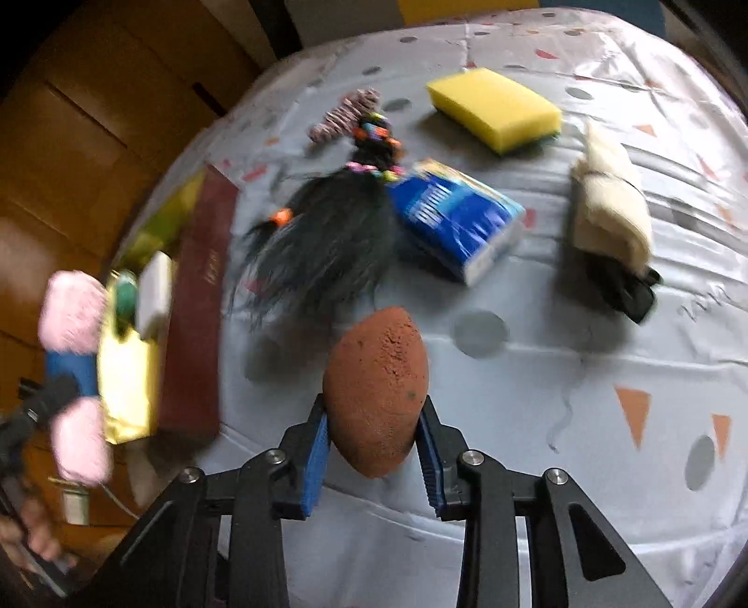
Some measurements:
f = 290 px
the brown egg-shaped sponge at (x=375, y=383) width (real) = 3.8 centimeters
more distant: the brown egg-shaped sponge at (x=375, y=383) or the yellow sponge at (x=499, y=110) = The yellow sponge
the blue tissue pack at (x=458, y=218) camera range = 13.5 centimeters
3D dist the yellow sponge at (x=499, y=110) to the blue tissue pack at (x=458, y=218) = 11.2 centimeters
